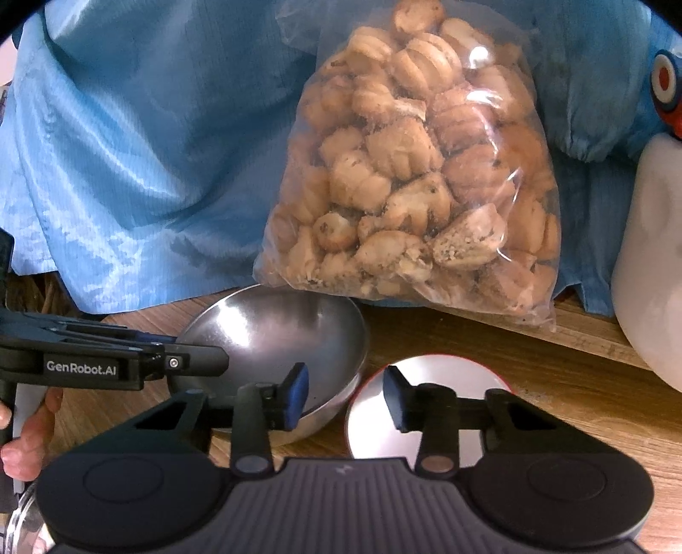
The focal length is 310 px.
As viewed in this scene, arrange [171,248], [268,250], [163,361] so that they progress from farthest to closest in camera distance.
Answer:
[171,248] → [268,250] → [163,361]

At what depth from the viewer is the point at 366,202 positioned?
0.422 feet

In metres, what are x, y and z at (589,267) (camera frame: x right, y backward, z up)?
(0.133, -0.133, 0.015)

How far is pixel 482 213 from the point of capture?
0.362 ft

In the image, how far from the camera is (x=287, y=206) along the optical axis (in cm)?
15.9

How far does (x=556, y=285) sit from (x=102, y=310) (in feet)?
1.46

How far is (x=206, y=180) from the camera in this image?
0.968 ft

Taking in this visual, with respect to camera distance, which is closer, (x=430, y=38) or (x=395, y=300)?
(x=430, y=38)

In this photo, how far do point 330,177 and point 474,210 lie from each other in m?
0.07

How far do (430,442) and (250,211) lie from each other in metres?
0.28

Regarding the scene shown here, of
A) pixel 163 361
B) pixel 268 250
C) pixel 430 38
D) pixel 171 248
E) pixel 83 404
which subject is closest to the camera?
pixel 430 38

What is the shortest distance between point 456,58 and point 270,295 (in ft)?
0.57

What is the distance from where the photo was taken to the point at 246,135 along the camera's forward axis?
263mm

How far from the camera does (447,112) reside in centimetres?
10.3

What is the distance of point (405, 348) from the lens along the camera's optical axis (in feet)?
0.75

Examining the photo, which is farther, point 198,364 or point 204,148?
point 204,148

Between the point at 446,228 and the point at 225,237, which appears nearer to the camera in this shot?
the point at 446,228

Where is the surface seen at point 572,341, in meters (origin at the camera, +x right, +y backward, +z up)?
(0.118, -0.131, -0.024)

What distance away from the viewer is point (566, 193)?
0.13 metres

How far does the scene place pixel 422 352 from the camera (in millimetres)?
223

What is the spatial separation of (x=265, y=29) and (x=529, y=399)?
0.33 meters

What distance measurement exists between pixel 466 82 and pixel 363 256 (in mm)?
88

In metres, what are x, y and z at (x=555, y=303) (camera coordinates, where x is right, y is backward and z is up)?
(0.113, -0.143, -0.004)
